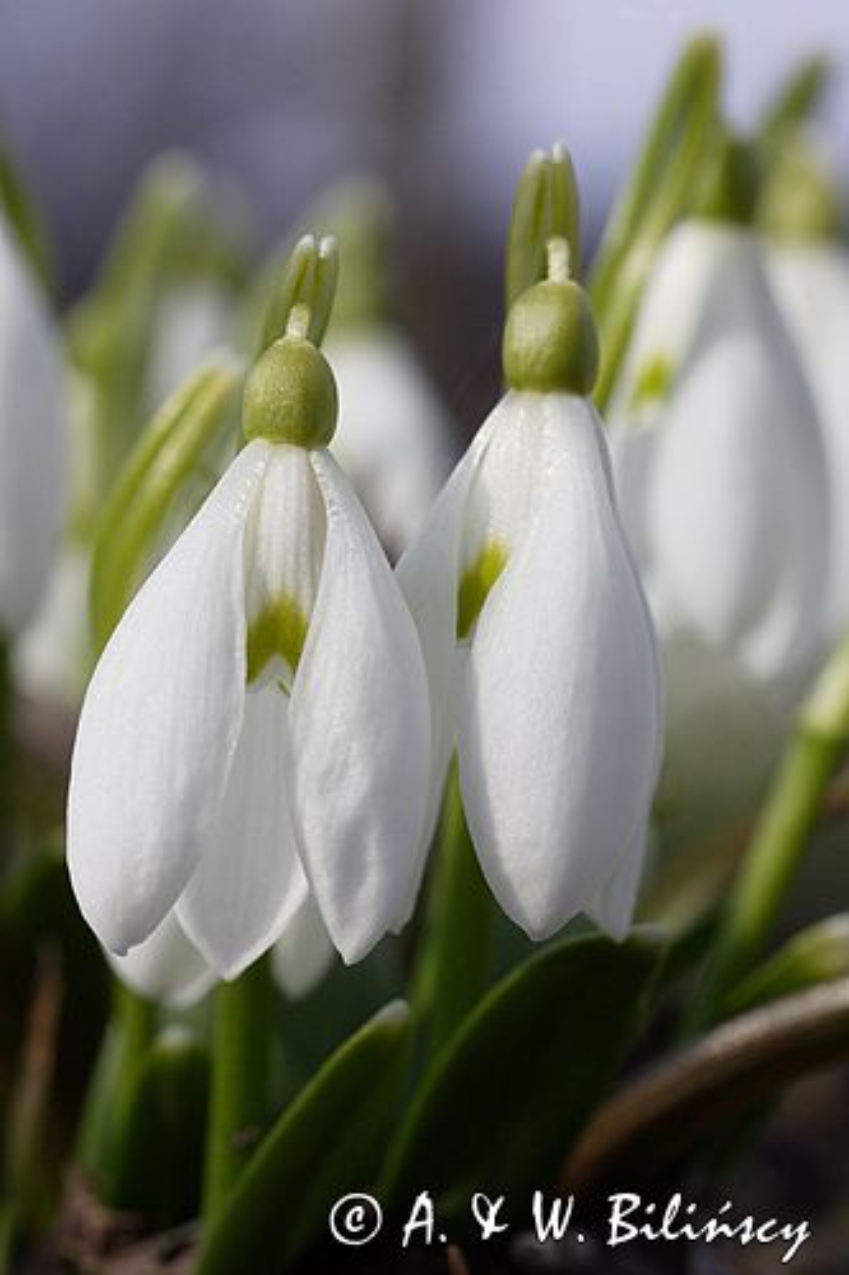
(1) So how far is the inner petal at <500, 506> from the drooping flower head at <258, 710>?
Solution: roughly 1.5 cm
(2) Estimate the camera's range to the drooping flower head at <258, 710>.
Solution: Approximately 15.0 cm.
